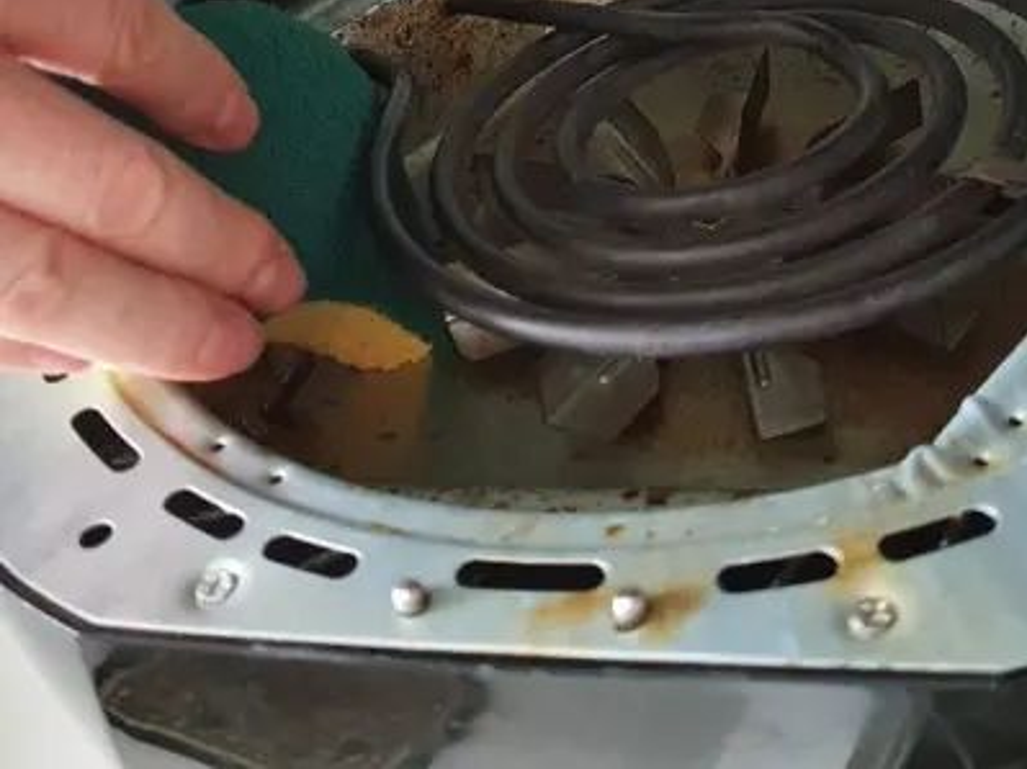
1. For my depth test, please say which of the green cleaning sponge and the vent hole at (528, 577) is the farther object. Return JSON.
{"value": "green cleaning sponge"}
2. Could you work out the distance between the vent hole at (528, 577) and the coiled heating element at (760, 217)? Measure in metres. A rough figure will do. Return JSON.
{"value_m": 0.11}
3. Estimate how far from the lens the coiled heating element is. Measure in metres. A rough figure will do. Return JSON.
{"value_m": 0.63}
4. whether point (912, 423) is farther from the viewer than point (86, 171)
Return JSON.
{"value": true}
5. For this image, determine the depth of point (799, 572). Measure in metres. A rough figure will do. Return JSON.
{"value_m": 0.54}
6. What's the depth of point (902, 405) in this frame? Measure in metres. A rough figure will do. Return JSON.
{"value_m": 0.64}
